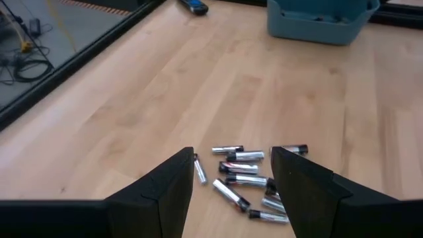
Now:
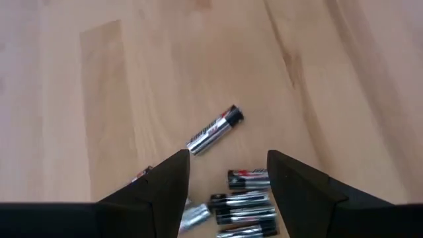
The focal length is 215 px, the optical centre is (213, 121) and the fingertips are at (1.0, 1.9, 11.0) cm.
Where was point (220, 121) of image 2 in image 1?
[295, 149]
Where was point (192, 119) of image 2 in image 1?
[277, 138]
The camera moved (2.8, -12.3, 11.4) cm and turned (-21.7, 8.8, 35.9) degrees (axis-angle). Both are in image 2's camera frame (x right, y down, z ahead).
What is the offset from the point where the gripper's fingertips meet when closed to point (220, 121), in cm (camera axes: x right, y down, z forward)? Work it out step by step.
In image 1: (295, 149)
Lens distortion: small
With the camera's turn undone = (295, 149) rotated by (21.7, -8.8, -35.9) degrees = (240, 27)
Parallax in y = 27 - 121 = -94 px
Pixels from centre = 27 - 121 = -94 px
Depth = (focal length * move down - pixels from centre * move ahead) / parallax = (215 * (-12.3) - (-94) * 11.4) / (-94) = (-2644.5 - (-1071.6)) / (-94) = -1572.9 / (-94) = 16.7 cm
Right of the camera = (x - centre x) * depth / focal length = (220 - 213) * 16.7 / 215 = 0.5 cm
Down from the camera = (y - centre y) * depth / focal length = (121 - 121) * 16.7 / 215 = 0.0 cm
From the fingertips = (right, down, depth) - fingertips = (0.5, 0.0, 16.7) - (1.0, 1.9, 11.0) = (-0.5, -1.9, 5.7) cm
If I closed now, would that point be between the fingertips? no
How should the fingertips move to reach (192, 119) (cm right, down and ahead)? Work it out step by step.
In image 1: (277, 138)
Lens distortion: small
With the camera's turn undone = (277, 138) rotated by (21.7, -8.8, -35.9) degrees = (219, 27)
Parallax in y = 27 - 119 = -92 px
Pixels from centre = 27 - 121 = -94 px
Depth = (focal length * move down - pixels from centre * move ahead) / parallax = (215 * (-12.3) - (-94) * 11.4) / (-92) = (-2644.5 - (-1071.6)) / (-92) = -1572.9 / (-92) = 17.1 cm
Right of the camera = (x - centre x) * depth / focal length = (192 - 213) * 17.1 / 215 = -1.7 cm
Down from the camera = (y - centre y) * depth / focal length = (119 - 121) * 17.1 / 215 = -0.2 cm
From the fingertips = (right, down, depth) - fingertips = (-1.7, -0.2, 17.1) - (1.0, 1.9, 11.0) = (-2.7, -2.1, 6.1) cm
If I closed now, would that point be between the fingertips? no
